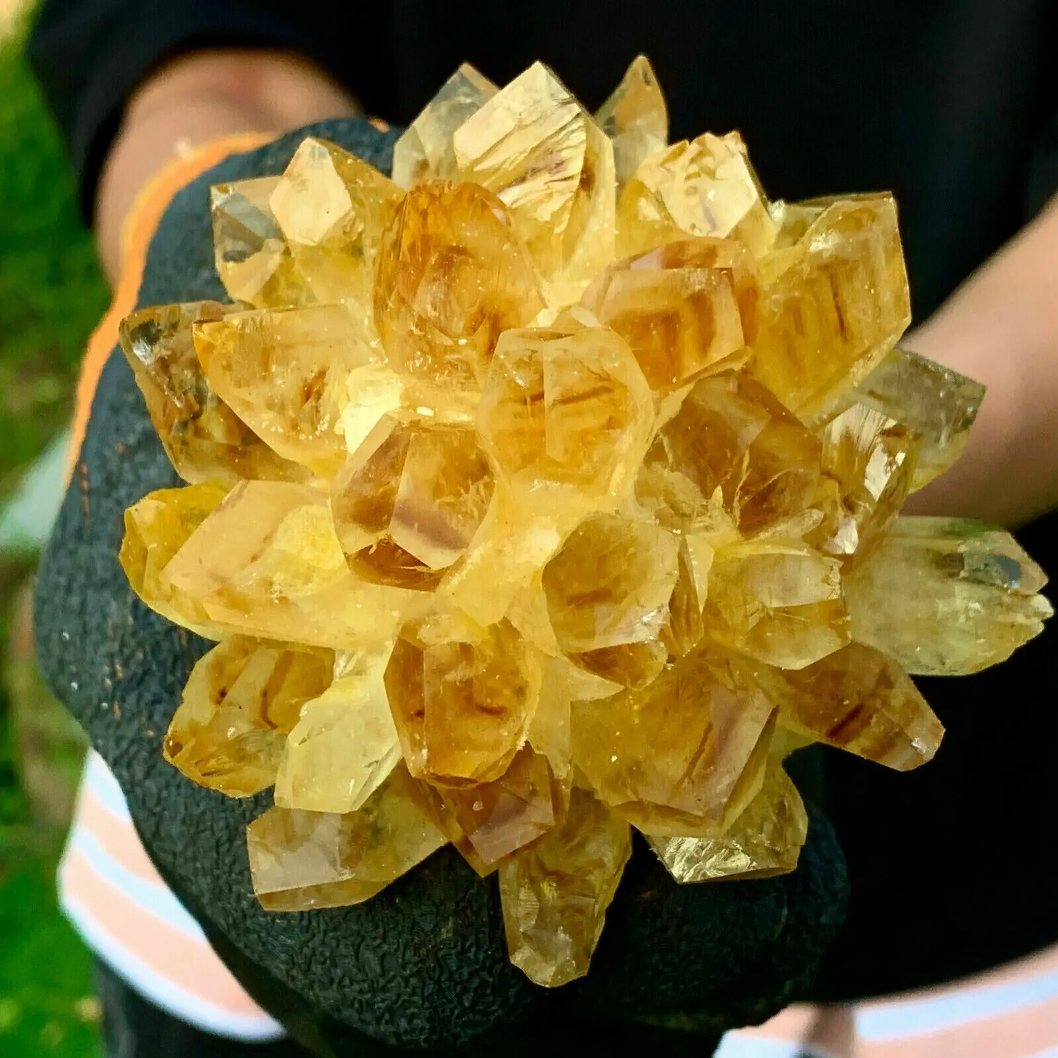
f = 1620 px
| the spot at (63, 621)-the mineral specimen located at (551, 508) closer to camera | The mineral specimen located at (551, 508) |
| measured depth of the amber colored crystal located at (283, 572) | 192 millimeters |
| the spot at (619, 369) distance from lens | 183 millimeters |
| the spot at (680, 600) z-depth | 186 millimeters |
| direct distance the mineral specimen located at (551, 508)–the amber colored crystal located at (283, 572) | 33 millimeters |
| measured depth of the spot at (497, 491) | 187 millimeters |
